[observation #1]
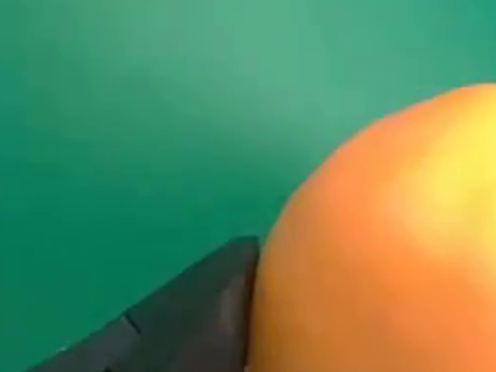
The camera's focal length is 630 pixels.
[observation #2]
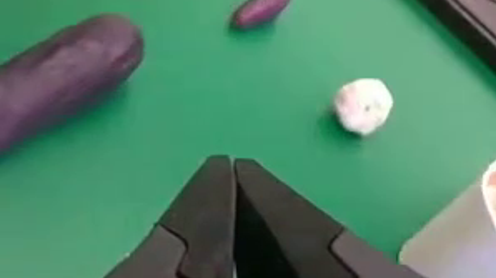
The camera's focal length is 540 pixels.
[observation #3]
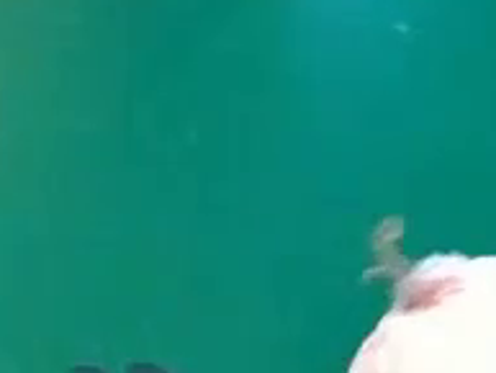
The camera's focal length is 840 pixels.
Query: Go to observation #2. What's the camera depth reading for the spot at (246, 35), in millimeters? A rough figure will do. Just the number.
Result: 374
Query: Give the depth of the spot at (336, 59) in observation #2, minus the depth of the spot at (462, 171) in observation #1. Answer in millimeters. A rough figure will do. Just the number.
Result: 319
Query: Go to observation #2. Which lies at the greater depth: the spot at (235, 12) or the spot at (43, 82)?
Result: spot at (235, 12)
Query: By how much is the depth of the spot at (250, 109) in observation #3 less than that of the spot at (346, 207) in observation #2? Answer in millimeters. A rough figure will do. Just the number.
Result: 123
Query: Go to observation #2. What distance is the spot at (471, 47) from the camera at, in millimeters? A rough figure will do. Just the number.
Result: 470
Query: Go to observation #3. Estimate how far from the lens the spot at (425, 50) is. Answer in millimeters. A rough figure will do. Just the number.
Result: 225
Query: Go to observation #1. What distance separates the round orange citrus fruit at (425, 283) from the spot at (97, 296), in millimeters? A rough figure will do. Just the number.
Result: 150
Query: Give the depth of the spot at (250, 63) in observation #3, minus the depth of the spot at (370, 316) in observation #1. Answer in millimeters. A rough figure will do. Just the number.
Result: 129
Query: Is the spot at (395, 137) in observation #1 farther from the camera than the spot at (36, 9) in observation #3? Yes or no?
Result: no
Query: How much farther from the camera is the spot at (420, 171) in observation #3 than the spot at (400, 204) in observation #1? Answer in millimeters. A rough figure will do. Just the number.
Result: 122
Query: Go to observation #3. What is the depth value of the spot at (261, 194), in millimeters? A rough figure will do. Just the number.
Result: 186
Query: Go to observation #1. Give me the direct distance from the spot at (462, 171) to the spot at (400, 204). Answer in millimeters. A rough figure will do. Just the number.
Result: 9
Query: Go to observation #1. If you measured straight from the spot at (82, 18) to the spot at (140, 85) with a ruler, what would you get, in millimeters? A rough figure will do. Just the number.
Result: 27
